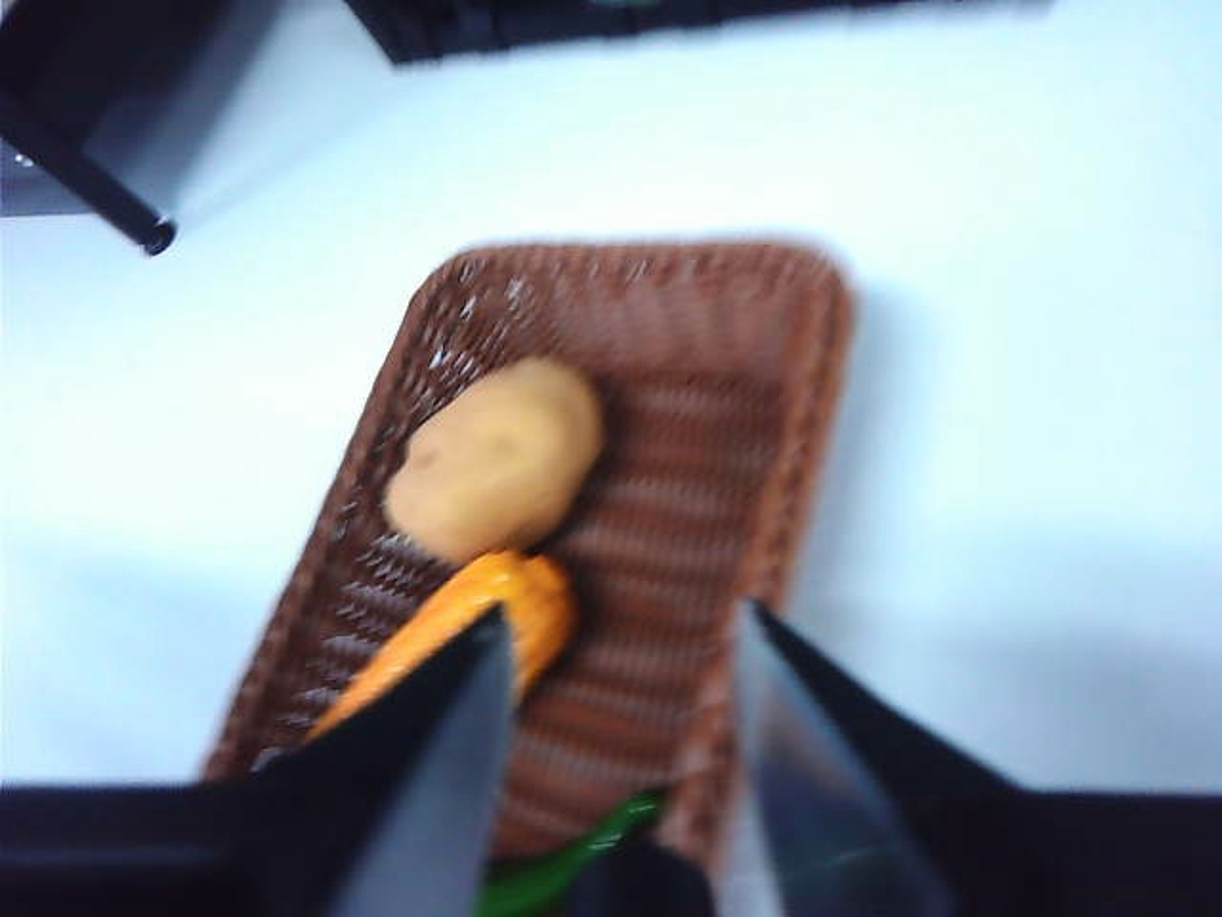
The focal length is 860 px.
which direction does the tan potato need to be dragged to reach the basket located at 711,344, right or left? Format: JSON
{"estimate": "right"}
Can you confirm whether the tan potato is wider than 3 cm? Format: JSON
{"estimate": true}
